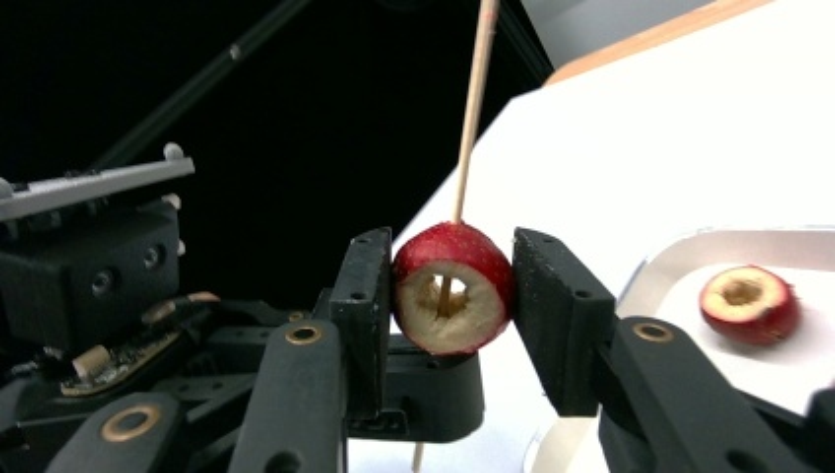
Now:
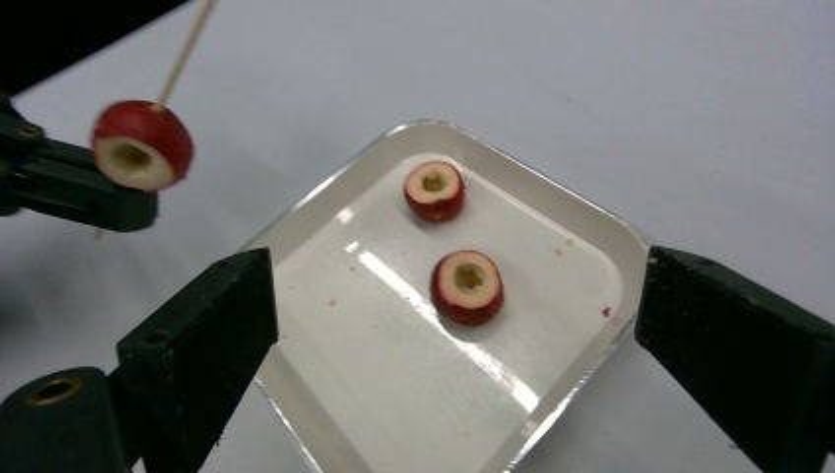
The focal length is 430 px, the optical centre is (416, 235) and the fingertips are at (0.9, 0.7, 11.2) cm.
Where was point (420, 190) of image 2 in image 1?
[726, 307]
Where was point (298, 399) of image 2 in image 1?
out of view
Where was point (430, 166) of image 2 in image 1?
[723, 277]
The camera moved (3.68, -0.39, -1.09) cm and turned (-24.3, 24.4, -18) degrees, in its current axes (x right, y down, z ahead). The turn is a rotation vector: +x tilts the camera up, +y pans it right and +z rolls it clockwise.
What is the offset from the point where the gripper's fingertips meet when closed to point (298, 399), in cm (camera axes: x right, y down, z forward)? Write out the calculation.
In image 1: out of view, so can't triangulate
Depth: about 17.7 cm
Right of the camera = (x - centre x) * depth / focal length = (298 - 416) * 17.7 / 430 = -4.9 cm
Down from the camera = (y - centre y) * depth / focal length = (399 - 235) * 17.7 / 430 = 6.8 cm
From the fingertips = (right, down, depth) - fingertips = (-4.9, 6.8, 17.7) - (0.9, 0.7, 11.2) = (-5.8, 6.1, 6.5) cm
Would closing now pinch that exact spot? no
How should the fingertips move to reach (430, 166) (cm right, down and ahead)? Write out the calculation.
In image 1: (723, 277)
Lens distortion: small
Corrected for the turn = (723, 277) rotated by (24.3, -24.4, 18) degrees = (507, 153)
Disparity in x = 507 - 430 = 77 px
Pixels from centre = 507 - 416 = 91 px
Depth = (focal length * move right - pixels from centre * move ahead) / disparity = (430 * 3.68 - 91 * (-1.09)) / 77 = (1582.4 - (-99.19)) / 77 = 1681.59 / 77 = 21.8 cm
Right of the camera = (x - centre x) * depth / focal length = (430 - 416) * 21.8 / 430 = 0.7 cm
Down from the camera = (y - centre y) * depth / focal length = (166 - 235) * 21.8 / 430 = -3.5 cm
From the fingertips = (right, down, depth) - fingertips = (0.7, -3.5, 21.8) - (0.9, 0.7, 11.2) = (-0.2, -4.2, 10.6) cm
Would closing now pinch that exact spot? no
